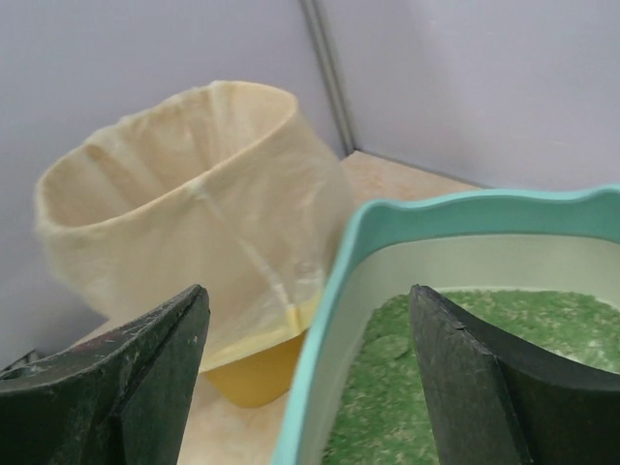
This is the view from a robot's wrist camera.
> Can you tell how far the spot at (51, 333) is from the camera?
725 millimeters
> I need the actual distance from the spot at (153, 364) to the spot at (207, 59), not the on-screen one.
712 millimeters
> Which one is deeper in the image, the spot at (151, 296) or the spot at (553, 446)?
the spot at (151, 296)
